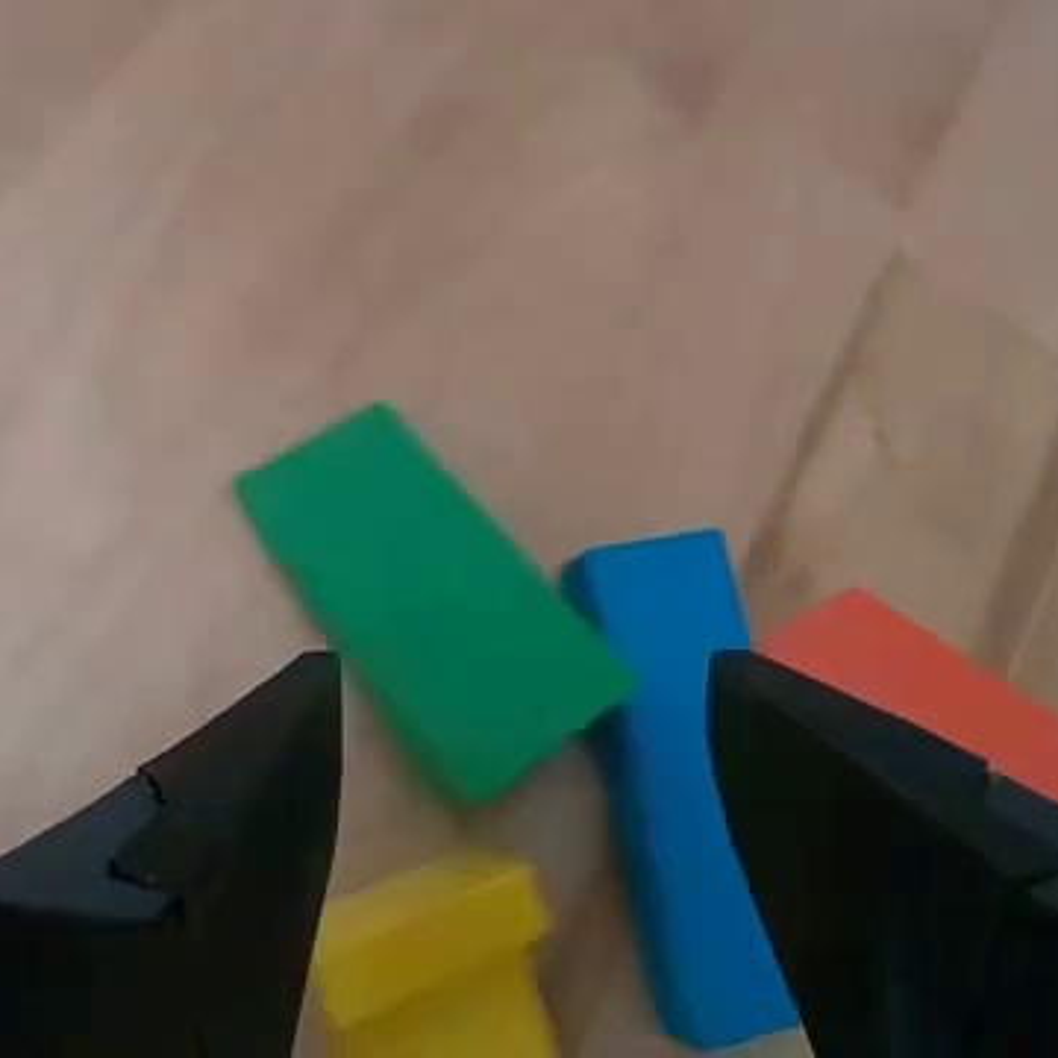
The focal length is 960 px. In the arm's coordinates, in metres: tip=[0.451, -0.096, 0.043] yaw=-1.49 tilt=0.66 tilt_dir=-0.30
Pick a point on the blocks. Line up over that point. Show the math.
Blocks: pixel (427, 598)
Spot straight below the gripper: (458, 719)
Gap right in the image ≈ -0.003 m
Gap up in the image ≈ 0.017 m
Image right, in the arm's axes = (cos(yaw), sin(yaw)) = (cos(-1.49), sin(-1.49)) = (0.081, -0.997)
Image up, in the arm's axes = (-sin(yaw), cos(yaw)) = (0.997, 0.081)
Move = gap right · image right + gap up · image up = -0.003 · (0.081, -0.997) + 0.017 · (0.997, 0.081) = (0.017, 0.004) m
Goal = tip + move = (0.451, -0.096) + (0.017, 0.004) = (0.468, -0.092) m
Length of the move = √(0.017² + 0.004²) = 0.017 m
Lined up before moving (within 0.02 m)? 0.017 < 0.02, so yes
